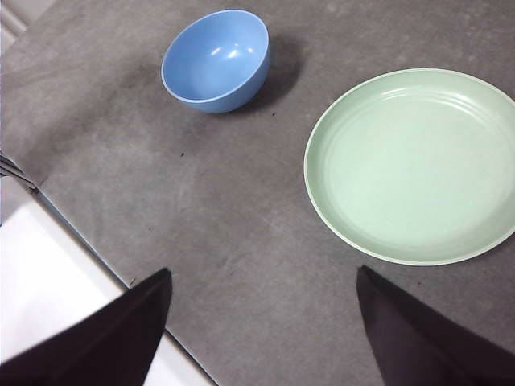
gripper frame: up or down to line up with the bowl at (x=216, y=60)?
For pointing at the bowl at (x=216, y=60), the required vertical shift in the gripper frame is up.
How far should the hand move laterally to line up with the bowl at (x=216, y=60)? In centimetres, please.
From here, 6.3cm to the left.
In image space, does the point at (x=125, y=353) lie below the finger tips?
Yes.
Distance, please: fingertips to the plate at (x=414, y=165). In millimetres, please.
Around 274mm to the plate at (x=414, y=165).
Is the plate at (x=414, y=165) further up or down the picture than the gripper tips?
The plate at (x=414, y=165) is further up in the picture.
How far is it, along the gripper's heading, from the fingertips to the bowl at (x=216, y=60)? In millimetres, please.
Looks like 405mm.
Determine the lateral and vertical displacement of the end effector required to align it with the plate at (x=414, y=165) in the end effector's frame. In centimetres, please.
Move the gripper 14.4cm to the right and 3.0cm down.
